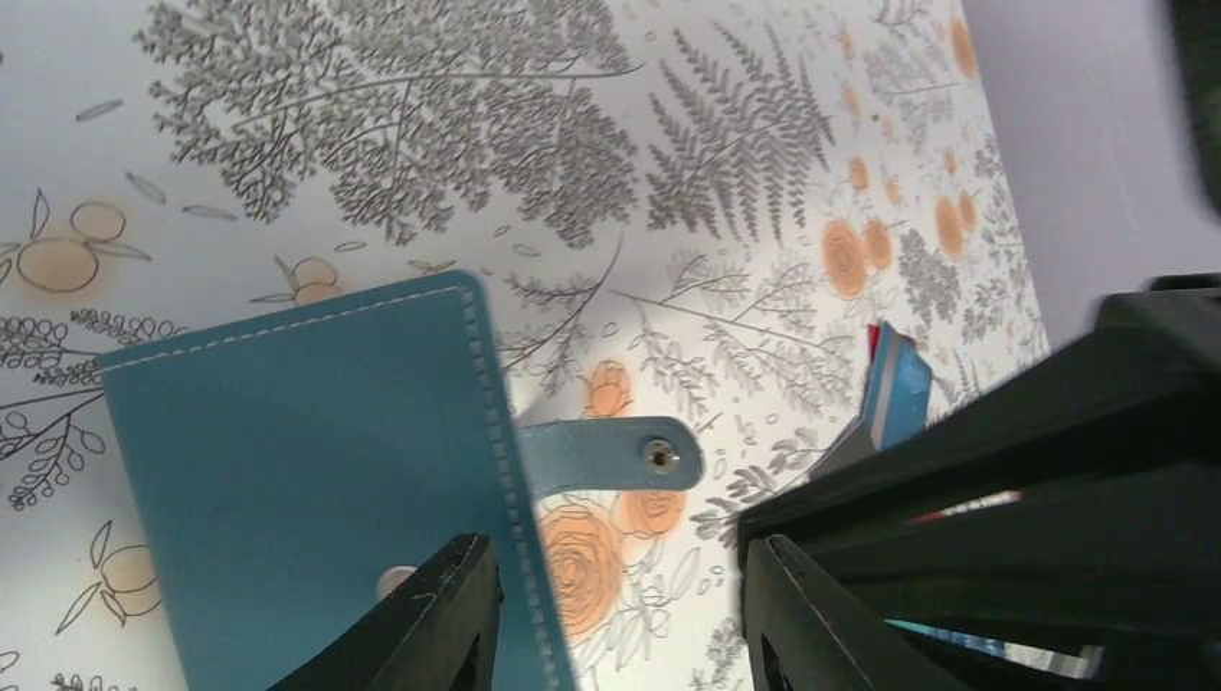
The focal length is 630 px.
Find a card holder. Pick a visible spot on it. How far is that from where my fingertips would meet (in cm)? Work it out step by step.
Where the fingertips would meet: pixel (625, 569), depth ≈ 9.5 cm
Card holder: pixel (324, 446), depth ≈ 11.7 cm
Forward = object depth - fingertip depth = 11.7 - 9.5 = 2.2 cm
Right of the fingertips ≈ -5.6 cm
Down from the fingertips ≈ -1.5 cm
Straight-line distance = √(forward² + right² + down²) = √(2.2² + (-5.6)² + (-1.5)²) = 6.2 cm
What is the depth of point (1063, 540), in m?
0.083
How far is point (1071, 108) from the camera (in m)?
0.520
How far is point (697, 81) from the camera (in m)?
0.258
